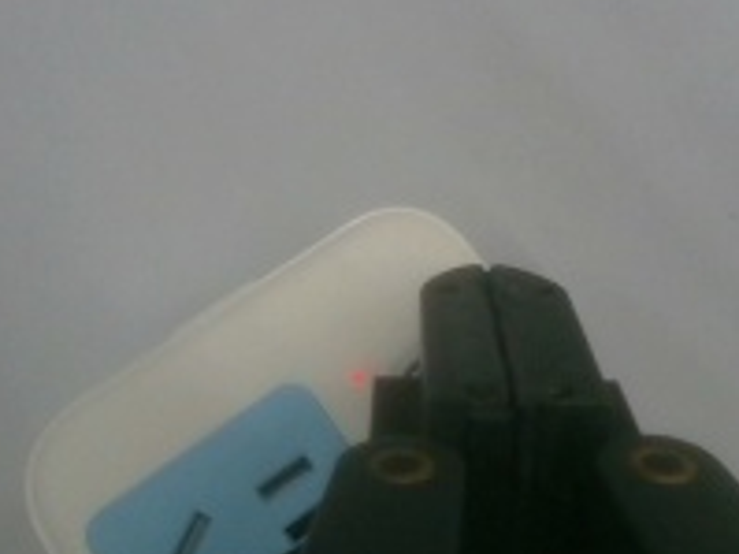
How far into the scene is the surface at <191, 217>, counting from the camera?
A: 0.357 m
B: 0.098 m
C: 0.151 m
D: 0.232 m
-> C
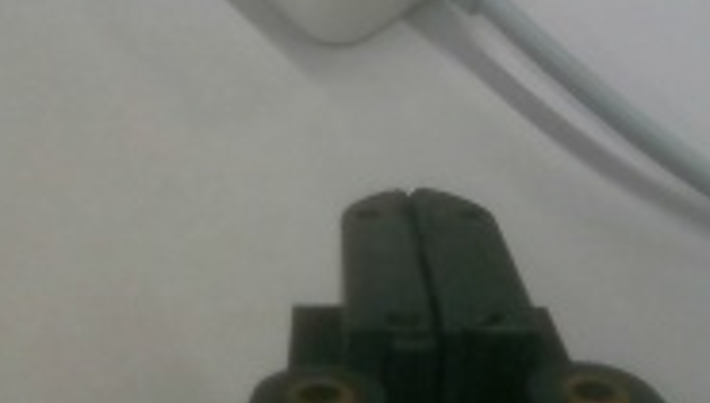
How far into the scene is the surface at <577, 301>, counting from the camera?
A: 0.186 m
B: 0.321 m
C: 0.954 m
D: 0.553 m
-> A
